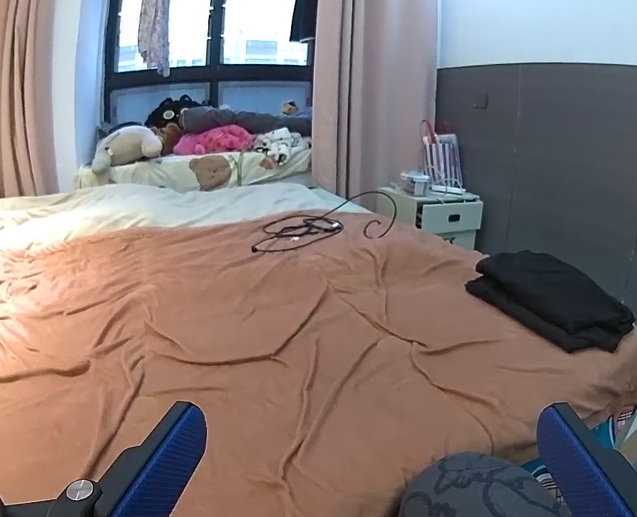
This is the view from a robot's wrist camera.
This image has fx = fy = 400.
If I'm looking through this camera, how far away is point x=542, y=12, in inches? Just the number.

54.7

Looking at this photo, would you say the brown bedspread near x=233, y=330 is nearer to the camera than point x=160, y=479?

No.

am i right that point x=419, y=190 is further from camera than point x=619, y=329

Yes.

